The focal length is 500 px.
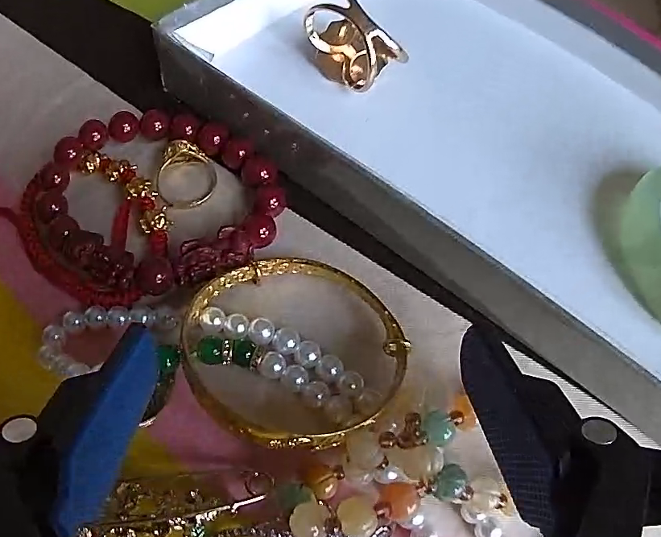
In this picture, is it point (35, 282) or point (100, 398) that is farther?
point (35, 282)

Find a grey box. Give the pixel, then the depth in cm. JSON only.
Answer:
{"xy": [225, 80], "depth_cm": 15.1}

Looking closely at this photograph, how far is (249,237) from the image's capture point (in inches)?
5.87

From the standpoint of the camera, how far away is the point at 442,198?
0.17m

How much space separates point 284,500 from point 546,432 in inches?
2.74

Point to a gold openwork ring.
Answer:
[353,48]

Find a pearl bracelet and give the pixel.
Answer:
(296, 357)

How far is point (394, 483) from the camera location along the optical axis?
112mm

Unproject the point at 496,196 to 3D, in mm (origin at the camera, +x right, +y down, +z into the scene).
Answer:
(61, -25, 174)

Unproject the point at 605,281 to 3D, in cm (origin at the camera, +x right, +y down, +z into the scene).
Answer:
(9.9, 0.7, 16.0)

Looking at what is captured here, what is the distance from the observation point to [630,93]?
8.36 inches

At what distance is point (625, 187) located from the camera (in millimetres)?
183

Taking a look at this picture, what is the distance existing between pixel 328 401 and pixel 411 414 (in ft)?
0.07

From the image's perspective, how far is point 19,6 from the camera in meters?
0.22

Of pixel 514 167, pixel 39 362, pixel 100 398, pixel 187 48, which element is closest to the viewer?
pixel 100 398

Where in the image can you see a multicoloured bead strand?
(384, 485)

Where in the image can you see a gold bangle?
(287, 431)

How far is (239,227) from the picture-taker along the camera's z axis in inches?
5.91

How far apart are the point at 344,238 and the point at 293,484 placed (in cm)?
7.9

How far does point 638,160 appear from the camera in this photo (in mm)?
191

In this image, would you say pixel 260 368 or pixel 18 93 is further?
pixel 18 93

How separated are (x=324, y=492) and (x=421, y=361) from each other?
0.05 meters
